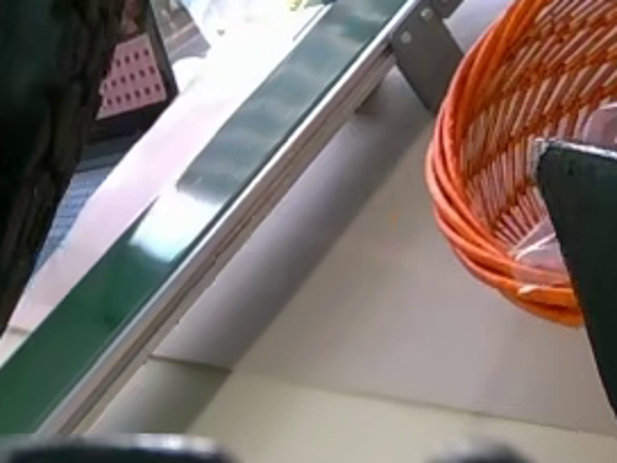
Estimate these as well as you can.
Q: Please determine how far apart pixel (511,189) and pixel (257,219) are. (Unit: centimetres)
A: About 13.8 centimeters.
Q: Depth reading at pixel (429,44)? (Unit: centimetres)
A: 56.2 centimeters from the camera.
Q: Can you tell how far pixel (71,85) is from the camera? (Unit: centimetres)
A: I'd say 12.2 centimeters.
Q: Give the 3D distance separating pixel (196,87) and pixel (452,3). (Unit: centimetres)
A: That's roughly 33.4 centimeters.
